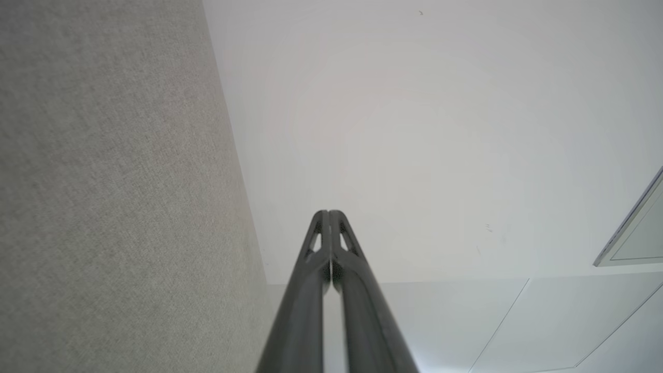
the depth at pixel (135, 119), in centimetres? ~18.8 centimetres
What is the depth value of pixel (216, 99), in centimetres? ~33.2 centimetres
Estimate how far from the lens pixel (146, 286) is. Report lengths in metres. ~0.192 metres
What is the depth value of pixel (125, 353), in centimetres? ~17.1 centimetres
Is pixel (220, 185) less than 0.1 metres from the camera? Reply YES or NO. NO
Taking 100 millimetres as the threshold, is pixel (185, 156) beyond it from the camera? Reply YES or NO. YES
